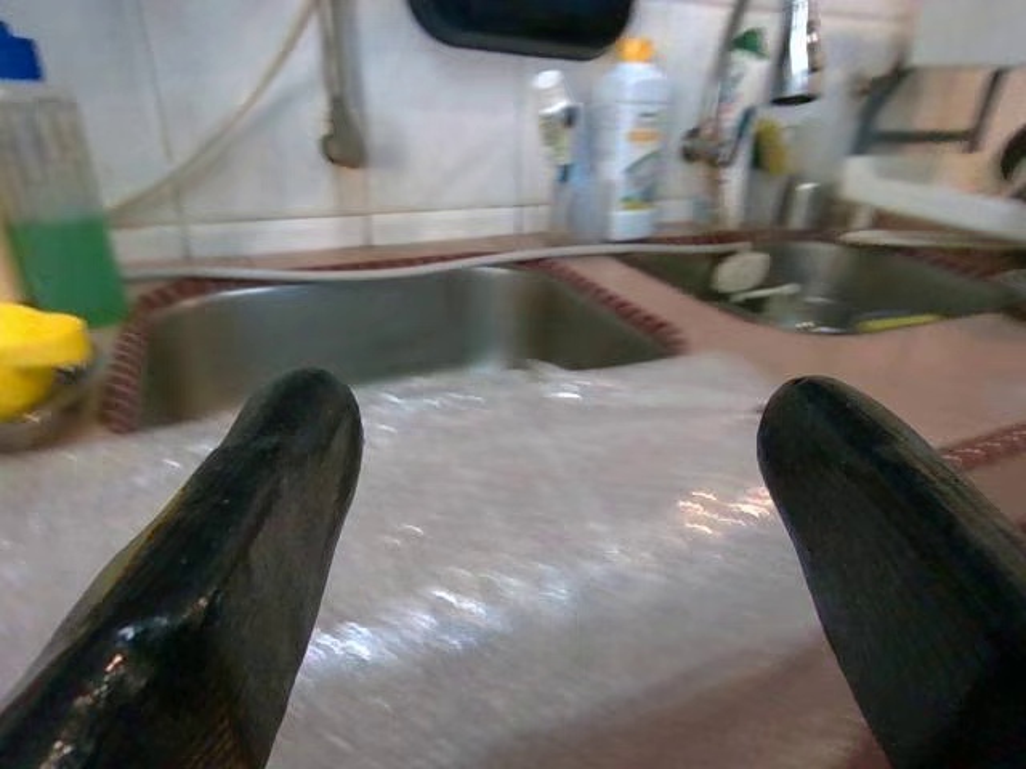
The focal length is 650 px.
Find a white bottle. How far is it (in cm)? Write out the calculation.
Location: (632, 96)
Opposite edges: (595, 138), (664, 140)
Span in pixels = √((664 − 595)² + (140 − 138)²) = 69 px
True span ≈ 8.2 cm
Depth = focal length × true span ÷ span in pixels = 650 × 8.2 ÷ 69 = 77.2 cm
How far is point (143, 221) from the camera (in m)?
0.639
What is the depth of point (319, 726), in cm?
22.4
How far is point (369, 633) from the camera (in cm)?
23.2
